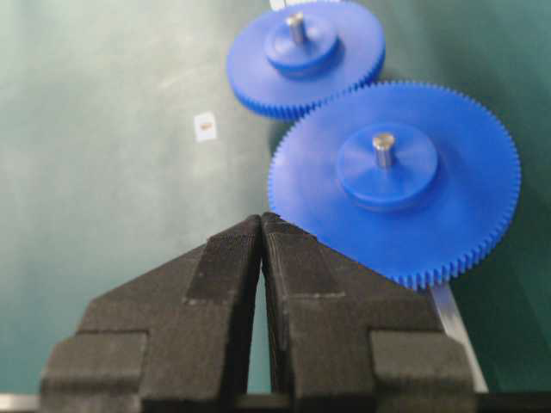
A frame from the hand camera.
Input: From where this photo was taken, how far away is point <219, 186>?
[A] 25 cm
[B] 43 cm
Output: [B] 43 cm
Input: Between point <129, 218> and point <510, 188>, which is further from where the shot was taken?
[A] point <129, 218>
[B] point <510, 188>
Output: [A] point <129, 218>
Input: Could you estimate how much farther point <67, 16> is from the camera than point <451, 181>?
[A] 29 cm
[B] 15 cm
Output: [A] 29 cm
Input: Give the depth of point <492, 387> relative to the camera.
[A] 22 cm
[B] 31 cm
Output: [B] 31 cm
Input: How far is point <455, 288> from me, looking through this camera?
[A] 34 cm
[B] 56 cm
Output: [A] 34 cm
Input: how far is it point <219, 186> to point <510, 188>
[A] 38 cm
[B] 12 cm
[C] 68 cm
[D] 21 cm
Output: [D] 21 cm
